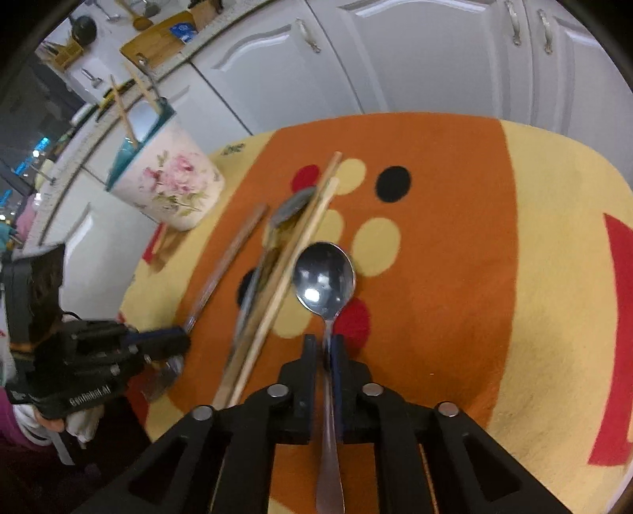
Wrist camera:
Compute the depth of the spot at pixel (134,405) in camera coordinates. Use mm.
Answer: 187
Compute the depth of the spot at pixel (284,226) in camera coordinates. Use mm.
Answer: 185
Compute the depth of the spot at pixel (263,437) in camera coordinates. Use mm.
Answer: 55
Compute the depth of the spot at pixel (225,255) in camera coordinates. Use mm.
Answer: 202
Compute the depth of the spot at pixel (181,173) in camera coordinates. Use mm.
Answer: 204
